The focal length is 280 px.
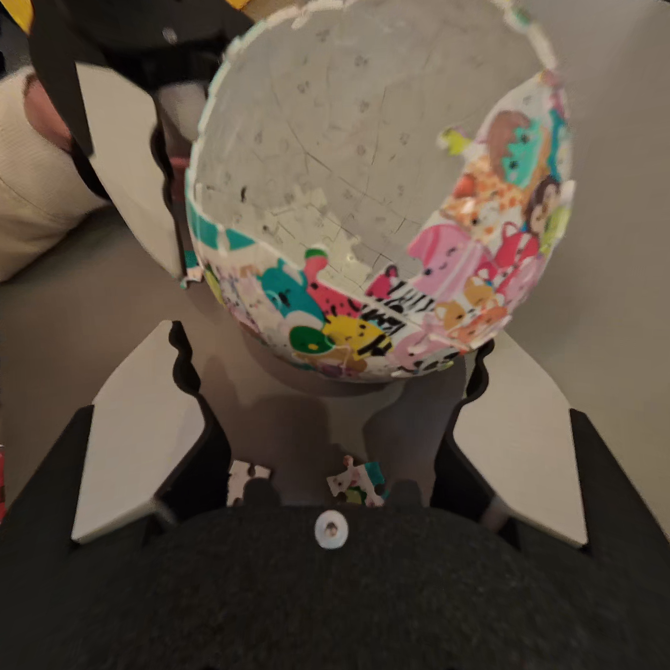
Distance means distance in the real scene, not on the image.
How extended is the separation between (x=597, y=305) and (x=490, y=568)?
0.535 ft

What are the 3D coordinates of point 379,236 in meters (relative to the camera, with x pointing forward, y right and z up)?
(0.063, 0.010, 0.022)

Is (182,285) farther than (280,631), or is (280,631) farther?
(182,285)

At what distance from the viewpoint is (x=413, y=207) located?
6.1 cm

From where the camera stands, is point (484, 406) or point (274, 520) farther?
point (484, 406)

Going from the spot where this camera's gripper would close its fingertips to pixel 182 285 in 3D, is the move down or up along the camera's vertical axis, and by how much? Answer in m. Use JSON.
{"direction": "up", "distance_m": 0.028}

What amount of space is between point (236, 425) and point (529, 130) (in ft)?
0.61

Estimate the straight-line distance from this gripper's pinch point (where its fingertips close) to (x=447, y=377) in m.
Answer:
0.07

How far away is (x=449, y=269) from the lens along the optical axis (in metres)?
0.06

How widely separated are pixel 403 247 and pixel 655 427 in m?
0.16

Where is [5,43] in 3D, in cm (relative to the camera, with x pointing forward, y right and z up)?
(50.0, -58.6, 51.9)

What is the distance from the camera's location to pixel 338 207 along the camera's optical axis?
0.213 ft

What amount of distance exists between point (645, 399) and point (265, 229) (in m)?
0.18

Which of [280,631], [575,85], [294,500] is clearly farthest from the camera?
[575,85]

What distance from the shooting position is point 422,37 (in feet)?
0.21

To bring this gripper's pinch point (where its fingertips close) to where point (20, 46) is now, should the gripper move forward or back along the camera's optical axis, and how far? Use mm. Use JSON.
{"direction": "forward", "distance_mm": 329}

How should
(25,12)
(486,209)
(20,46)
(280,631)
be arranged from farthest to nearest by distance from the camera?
(20,46) → (25,12) → (486,209) → (280,631)

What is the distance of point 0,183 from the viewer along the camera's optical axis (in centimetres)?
20.4

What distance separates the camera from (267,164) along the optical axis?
0.233 ft

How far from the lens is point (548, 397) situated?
81 millimetres

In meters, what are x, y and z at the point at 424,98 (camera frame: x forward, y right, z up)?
(0.062, 0.020, 0.053)

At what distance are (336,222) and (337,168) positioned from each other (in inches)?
0.52

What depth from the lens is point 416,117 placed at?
0.06m

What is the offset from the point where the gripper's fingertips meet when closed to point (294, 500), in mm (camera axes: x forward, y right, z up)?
(13, -22, -102)

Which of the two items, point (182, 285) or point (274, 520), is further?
point (182, 285)

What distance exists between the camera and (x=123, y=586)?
4.2cm

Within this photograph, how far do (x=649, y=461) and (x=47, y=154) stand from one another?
39.2 centimetres
